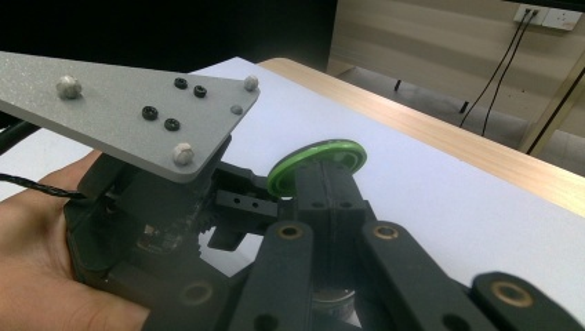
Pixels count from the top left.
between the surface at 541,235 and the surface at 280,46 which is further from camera the surface at 280,46
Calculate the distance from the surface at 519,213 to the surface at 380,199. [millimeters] 121 millimeters
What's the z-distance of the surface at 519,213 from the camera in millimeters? 262 millimeters
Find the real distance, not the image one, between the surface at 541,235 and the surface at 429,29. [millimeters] 1219 millimeters
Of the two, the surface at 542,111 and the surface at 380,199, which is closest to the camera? the surface at 380,199
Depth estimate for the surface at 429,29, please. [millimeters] 1231 millimeters
